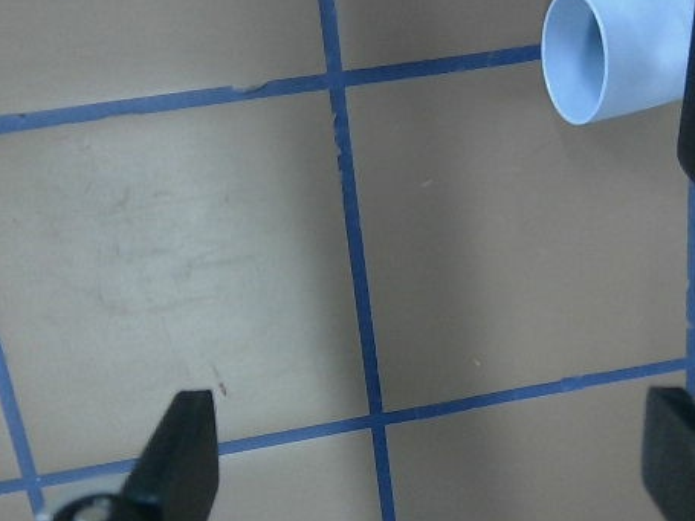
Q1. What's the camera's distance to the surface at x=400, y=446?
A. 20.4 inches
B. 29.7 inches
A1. A

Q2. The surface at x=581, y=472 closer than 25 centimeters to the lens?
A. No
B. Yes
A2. A

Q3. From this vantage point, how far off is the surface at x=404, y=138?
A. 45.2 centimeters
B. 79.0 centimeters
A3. A

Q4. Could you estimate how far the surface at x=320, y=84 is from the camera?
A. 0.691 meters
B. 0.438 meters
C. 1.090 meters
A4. B

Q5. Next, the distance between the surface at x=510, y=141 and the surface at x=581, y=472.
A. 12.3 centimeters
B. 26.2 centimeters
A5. B

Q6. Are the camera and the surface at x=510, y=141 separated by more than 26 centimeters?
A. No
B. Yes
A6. B

